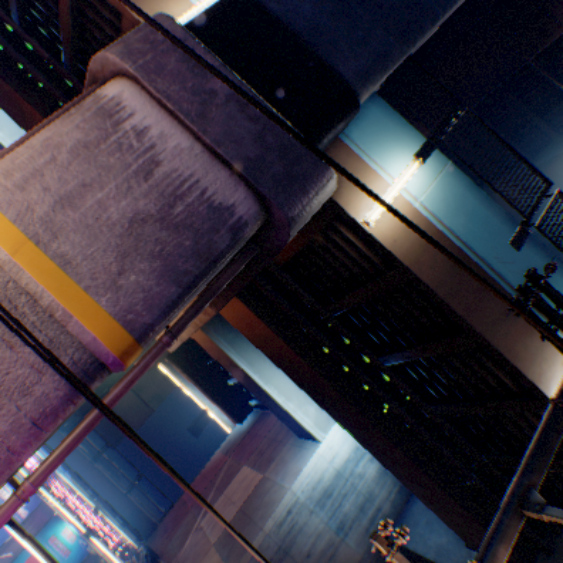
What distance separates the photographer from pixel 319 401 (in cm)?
1281

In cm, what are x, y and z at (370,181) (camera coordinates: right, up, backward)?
(163, 191, -867)

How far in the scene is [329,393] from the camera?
11680mm

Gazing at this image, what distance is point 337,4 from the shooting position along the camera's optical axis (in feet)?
28.1

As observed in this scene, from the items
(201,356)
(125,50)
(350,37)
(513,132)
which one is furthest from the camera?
(201,356)

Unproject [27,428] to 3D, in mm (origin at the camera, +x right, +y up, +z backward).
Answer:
(-3074, -1762, -5309)

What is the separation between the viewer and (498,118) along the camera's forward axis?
23493 millimetres

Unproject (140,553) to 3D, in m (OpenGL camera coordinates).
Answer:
(-5.59, -10.54, -17.87)

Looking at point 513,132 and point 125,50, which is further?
point 513,132

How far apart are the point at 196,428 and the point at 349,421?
62.2m

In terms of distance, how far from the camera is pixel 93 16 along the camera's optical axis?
29.4 feet

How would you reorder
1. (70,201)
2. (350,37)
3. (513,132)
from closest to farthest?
(70,201) < (350,37) < (513,132)

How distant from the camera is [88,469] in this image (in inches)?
946

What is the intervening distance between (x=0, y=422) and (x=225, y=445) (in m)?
22.0

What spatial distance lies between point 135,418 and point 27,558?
22.3 m

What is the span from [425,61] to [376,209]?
16.2 metres

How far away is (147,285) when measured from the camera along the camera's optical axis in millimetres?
6085

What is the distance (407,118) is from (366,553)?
2012 cm

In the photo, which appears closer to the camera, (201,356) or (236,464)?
(236,464)

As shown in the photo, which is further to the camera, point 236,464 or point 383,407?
point 236,464

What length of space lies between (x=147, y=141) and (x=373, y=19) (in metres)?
5.29

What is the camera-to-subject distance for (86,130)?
6.29 metres

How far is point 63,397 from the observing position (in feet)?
18.1
